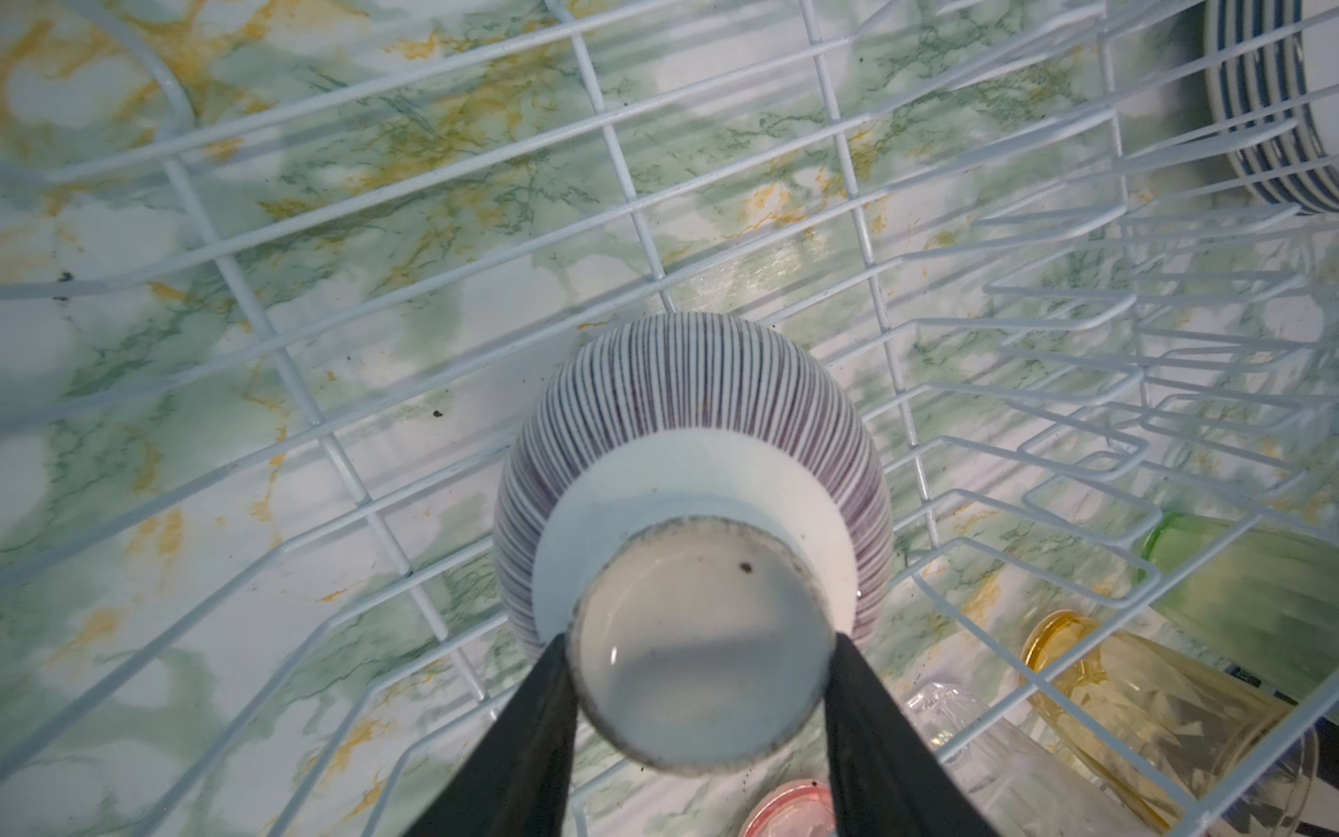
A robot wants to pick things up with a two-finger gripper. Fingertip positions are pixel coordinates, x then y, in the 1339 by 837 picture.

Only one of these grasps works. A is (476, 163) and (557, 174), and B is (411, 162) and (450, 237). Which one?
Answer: B

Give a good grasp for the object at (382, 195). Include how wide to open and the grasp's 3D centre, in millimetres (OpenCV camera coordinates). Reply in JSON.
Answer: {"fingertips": [[455, 141], [492, 227]], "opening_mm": 26, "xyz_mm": [-74, -62, 154]}

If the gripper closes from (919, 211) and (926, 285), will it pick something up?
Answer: No

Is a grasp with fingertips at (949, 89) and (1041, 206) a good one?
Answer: No

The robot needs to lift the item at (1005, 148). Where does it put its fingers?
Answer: [[1003, 100], [1015, 191]]

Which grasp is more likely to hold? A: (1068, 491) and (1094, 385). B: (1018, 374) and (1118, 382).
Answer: B

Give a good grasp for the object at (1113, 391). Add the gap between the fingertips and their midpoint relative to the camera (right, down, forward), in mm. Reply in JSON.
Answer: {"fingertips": [[1059, 423], [1079, 343]], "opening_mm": 39, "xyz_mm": [188, -1, 239]}

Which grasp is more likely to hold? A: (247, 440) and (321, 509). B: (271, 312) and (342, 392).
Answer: B

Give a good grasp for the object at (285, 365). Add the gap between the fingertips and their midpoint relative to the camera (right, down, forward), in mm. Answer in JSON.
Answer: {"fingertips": [[226, 376], [384, 326]], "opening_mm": 44, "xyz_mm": [-121, -11, 145]}

